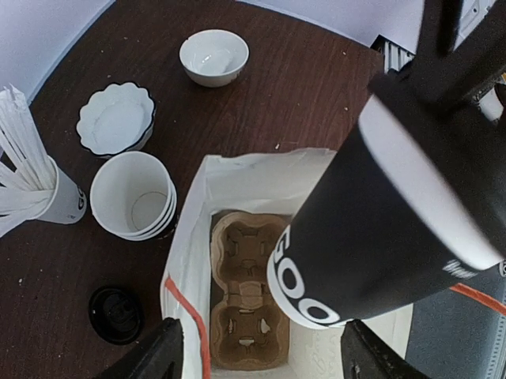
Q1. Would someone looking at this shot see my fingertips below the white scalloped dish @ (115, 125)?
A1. Yes.

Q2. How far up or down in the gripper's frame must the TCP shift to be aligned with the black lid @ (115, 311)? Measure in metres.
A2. Down: 0.198 metres.

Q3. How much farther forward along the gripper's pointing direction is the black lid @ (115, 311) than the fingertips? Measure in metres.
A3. 0.162 metres.

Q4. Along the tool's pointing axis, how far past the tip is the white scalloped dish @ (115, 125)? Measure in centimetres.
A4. 34.4 centimetres.

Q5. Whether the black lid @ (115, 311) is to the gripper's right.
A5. No.

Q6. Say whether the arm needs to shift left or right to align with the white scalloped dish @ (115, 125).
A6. Left.

